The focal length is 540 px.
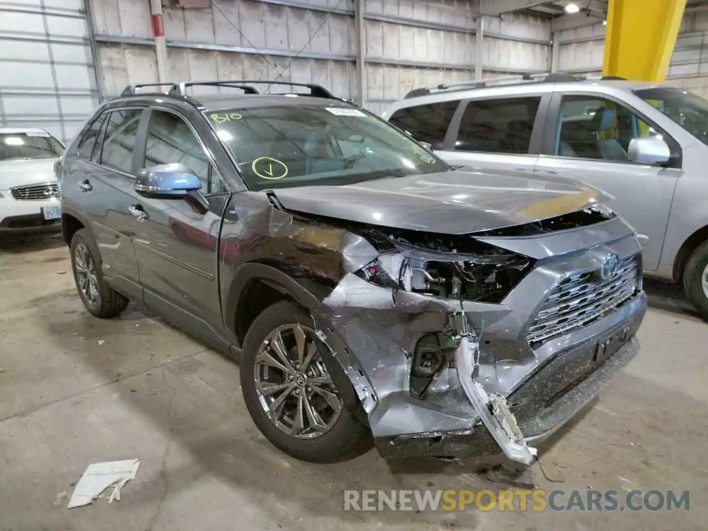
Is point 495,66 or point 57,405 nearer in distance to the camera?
point 57,405

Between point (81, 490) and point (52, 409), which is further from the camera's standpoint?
point (52, 409)

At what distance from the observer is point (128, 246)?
11.2ft

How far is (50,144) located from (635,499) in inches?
339

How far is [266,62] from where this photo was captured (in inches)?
431

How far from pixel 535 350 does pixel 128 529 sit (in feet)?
5.58

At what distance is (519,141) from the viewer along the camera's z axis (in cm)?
477

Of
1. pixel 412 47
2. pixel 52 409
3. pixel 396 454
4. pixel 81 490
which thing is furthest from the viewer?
pixel 412 47

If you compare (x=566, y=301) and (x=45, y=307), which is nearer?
(x=566, y=301)

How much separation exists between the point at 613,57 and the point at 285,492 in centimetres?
696

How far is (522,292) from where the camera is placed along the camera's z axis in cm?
186

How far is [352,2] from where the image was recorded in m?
12.0

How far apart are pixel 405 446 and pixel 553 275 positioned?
79cm

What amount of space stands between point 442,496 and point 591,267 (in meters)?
1.10

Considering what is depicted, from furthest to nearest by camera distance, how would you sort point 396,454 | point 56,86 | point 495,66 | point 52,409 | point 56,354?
point 495,66, point 56,86, point 56,354, point 52,409, point 396,454

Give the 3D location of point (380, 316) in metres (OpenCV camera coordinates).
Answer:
(0.09, 0.18, 1.86)

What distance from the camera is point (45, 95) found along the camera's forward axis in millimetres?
8836

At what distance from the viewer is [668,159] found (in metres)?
3.85

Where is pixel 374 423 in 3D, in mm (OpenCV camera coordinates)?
(70, 548, 1864)

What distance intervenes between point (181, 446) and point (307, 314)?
105 cm

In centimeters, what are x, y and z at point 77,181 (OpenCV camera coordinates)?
(-204, -62, 397)

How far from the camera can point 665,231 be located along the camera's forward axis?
3.94 metres

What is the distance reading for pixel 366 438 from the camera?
7.48 feet
